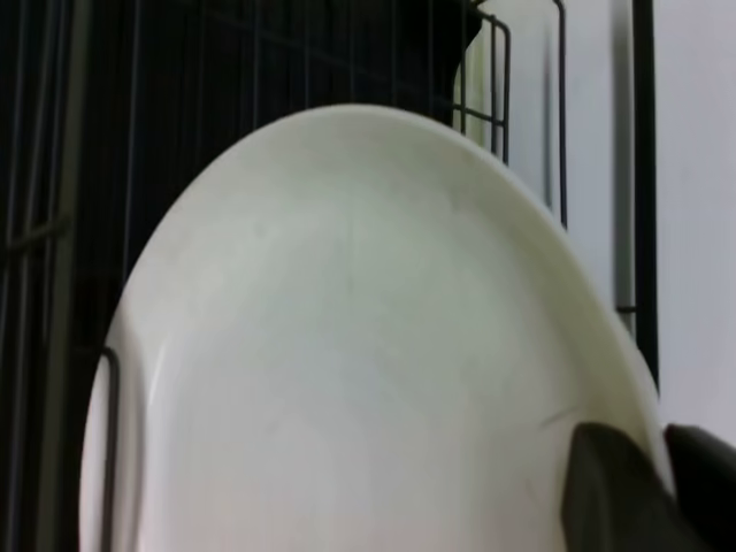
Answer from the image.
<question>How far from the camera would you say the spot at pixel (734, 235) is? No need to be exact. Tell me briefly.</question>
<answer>Roughly 35 centimeters.</answer>
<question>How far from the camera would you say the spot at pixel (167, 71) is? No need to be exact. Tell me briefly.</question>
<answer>Roughly 32 centimeters.</answer>
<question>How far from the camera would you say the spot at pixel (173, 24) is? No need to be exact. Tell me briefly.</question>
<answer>Roughly 33 centimeters.</answer>
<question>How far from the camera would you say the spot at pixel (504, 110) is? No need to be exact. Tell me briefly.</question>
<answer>Roughly 48 centimeters.</answer>
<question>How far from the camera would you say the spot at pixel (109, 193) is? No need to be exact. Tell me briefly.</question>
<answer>Roughly 30 centimeters.</answer>
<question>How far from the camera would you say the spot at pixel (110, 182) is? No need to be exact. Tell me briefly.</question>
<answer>Roughly 30 centimeters.</answer>
